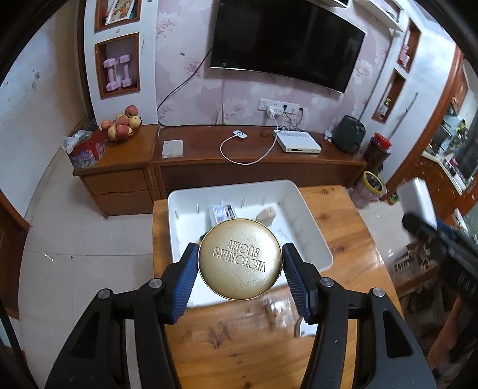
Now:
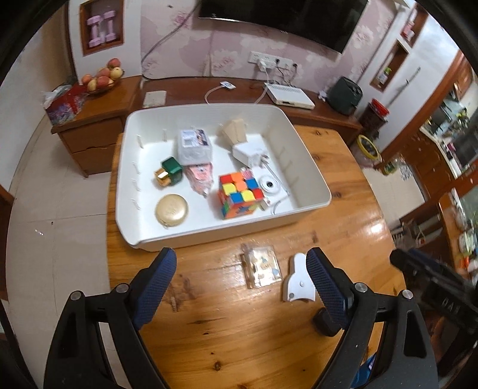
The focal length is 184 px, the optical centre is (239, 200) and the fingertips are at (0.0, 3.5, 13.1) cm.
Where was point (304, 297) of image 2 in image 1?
[312, 333]
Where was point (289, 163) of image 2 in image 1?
[301, 229]
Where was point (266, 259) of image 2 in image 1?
[284, 308]
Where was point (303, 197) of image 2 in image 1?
[312, 258]
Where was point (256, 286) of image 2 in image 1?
[276, 327]
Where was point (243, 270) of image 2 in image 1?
[267, 316]
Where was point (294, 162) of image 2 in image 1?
[304, 229]
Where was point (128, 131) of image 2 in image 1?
[169, 207]
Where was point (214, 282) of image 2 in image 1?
[245, 326]
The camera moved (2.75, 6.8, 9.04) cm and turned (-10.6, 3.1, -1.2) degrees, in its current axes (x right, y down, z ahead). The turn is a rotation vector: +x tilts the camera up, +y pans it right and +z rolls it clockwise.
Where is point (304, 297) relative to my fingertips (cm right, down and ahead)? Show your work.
Same point in image 1: (312, 333)
Lens distortion: too large to triangulate
Depth by eye ≈ 24.5 cm
Right of the camera ≈ 10.2 cm
Down from the camera ≈ 15.1 cm
Offset = (right, down, depth) - fingertips = (10.2, 15.1, 24.5) - (0.0, 3.5, 13.1) = (10.2, 11.6, 11.4) cm
Between the fingers? no
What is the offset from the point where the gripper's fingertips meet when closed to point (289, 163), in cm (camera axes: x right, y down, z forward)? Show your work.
Same point in image 1: (301, 229)
Lens distortion: too large to triangulate
Depth by eye ≈ 35.1 cm
Right of the camera ≈ 10.0 cm
Down from the camera ≈ -7.4 cm
Offset = (right, down, depth) - fingertips = (10.0, -7.4, 35.1) - (0.0, 3.5, 13.1) = (10.0, -10.9, 22.0) cm
Between the fingers? no
